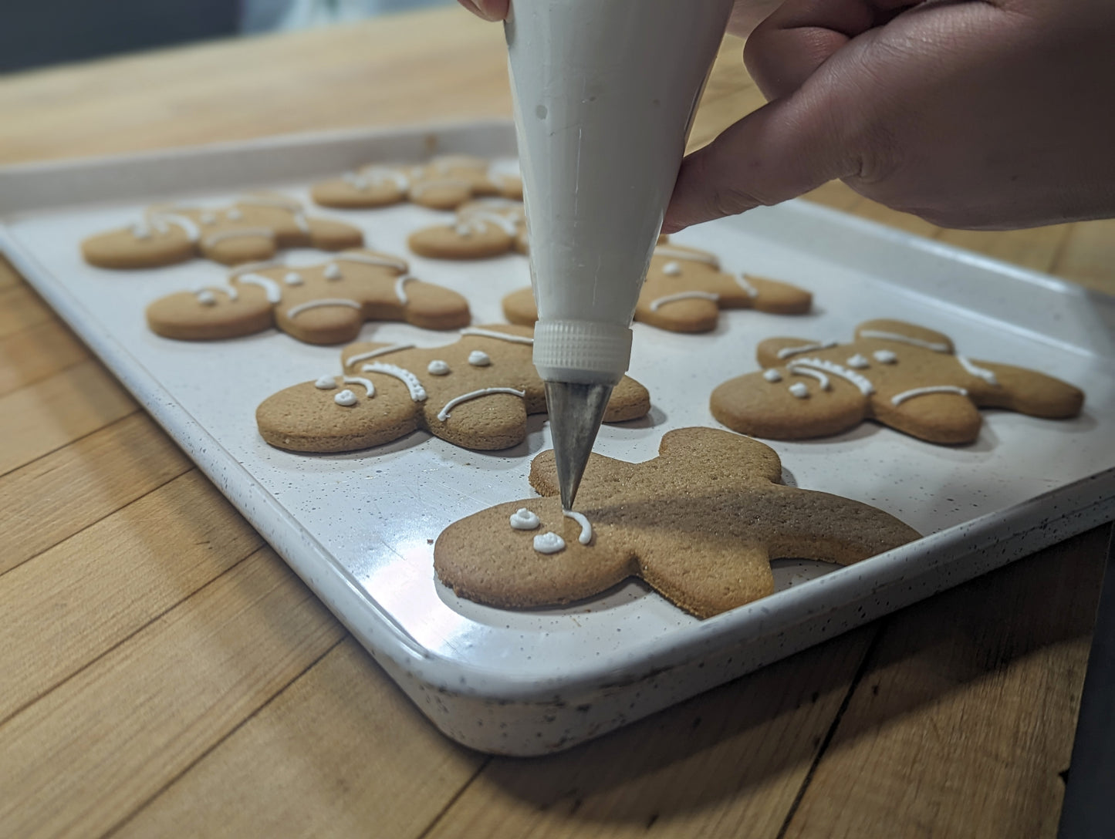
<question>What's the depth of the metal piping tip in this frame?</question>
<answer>30cm</answer>
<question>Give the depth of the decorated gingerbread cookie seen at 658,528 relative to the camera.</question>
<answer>31cm</answer>
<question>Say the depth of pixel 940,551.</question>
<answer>30cm</answer>
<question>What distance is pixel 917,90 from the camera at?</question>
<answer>27cm</answer>
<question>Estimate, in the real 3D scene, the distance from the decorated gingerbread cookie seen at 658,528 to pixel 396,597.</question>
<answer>6cm</answer>
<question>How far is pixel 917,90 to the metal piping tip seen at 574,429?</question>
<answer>9cm</answer>
